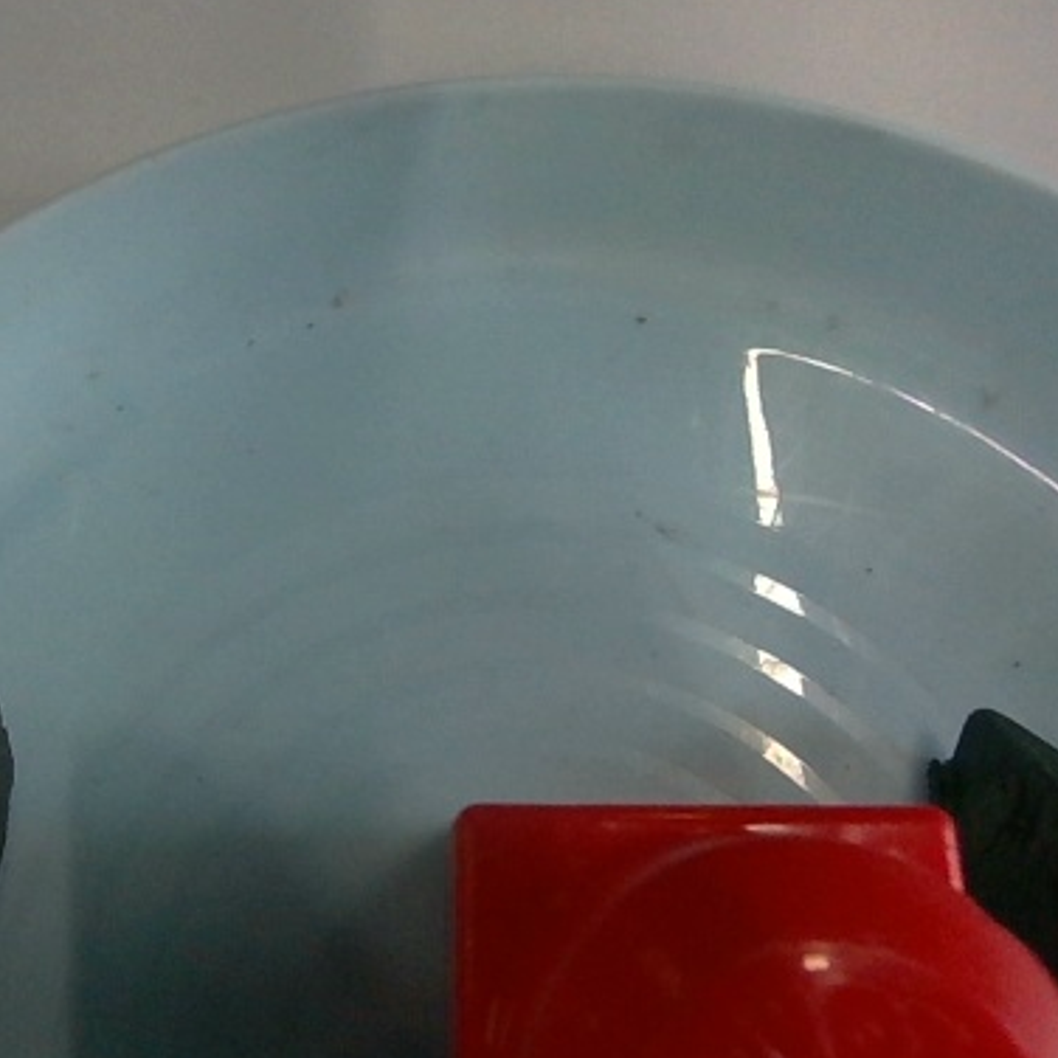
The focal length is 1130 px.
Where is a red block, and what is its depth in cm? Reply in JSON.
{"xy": [749, 983], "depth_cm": 6.3}
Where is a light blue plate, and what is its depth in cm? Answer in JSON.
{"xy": [299, 488], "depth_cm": 11.6}
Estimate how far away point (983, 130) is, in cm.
13.3
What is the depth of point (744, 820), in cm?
7.3
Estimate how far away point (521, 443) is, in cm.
11.6
